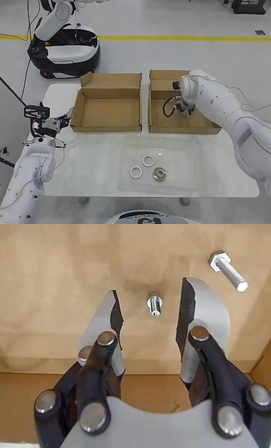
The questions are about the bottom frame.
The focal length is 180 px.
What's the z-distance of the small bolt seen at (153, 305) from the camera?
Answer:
~13.4 cm
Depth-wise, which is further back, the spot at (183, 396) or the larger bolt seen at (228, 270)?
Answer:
the spot at (183, 396)
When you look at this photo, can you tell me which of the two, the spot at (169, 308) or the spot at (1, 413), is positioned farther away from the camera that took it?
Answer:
the spot at (1, 413)
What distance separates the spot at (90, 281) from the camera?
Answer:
~13.5 cm
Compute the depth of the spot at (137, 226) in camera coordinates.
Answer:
~10.5 cm
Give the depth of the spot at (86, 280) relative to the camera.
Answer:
~13.5 cm
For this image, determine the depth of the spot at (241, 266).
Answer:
~12.1 cm
